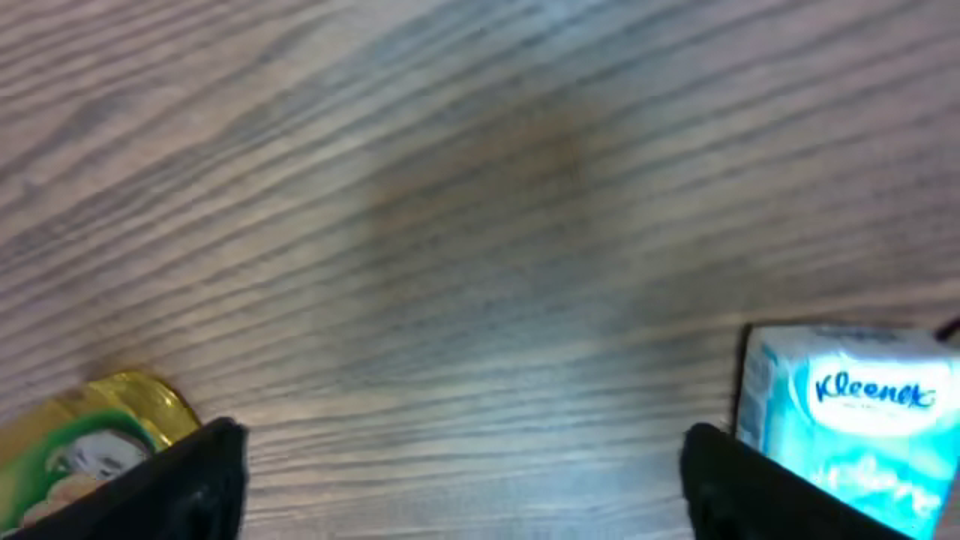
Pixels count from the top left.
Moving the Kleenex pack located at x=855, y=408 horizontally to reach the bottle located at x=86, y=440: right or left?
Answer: Left.
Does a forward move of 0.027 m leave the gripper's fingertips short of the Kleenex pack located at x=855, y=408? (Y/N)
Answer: Y.
